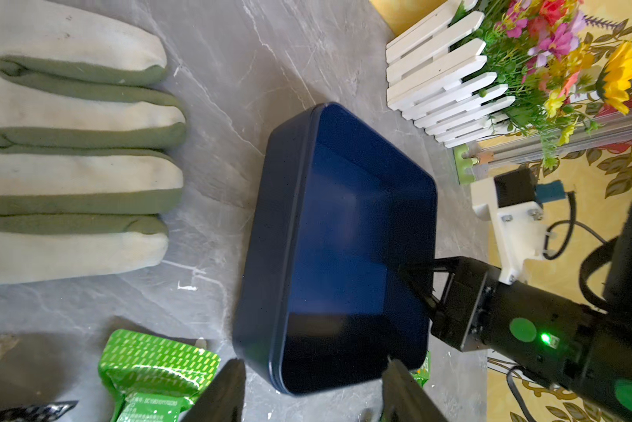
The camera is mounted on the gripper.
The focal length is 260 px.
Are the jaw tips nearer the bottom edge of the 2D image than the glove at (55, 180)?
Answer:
yes
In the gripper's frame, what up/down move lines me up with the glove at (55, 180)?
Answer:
0.046 m up
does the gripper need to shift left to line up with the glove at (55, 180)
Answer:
yes
